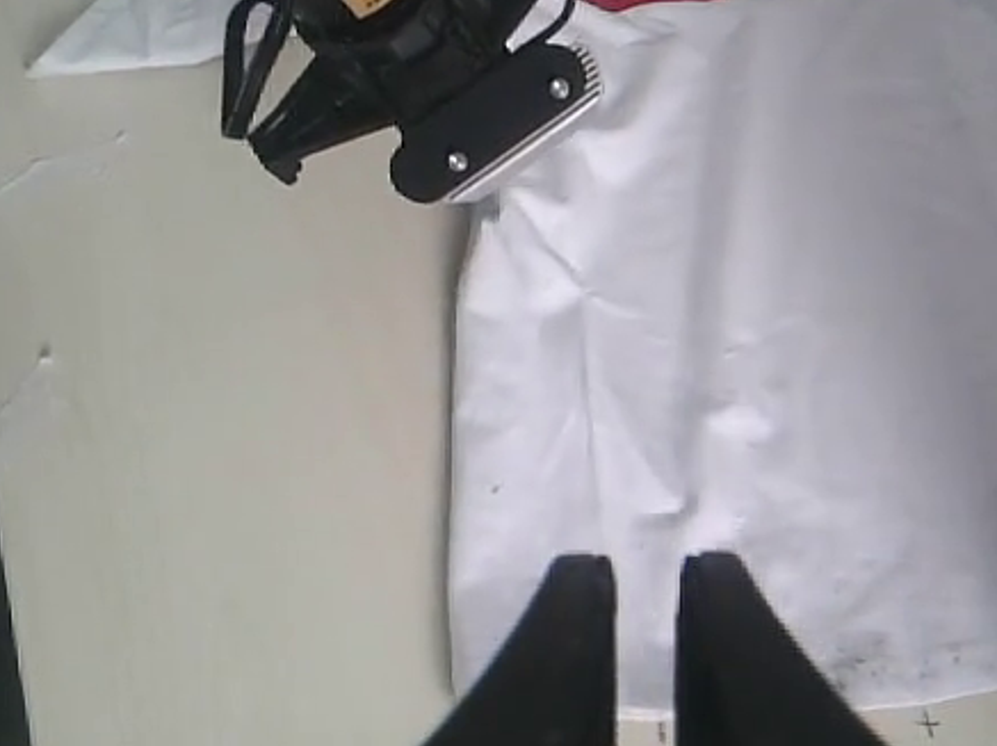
distance from fingertips to the whole shirt seen at (827,277) in centimeters? Tell me briefly.
=> Something like 40.8cm.
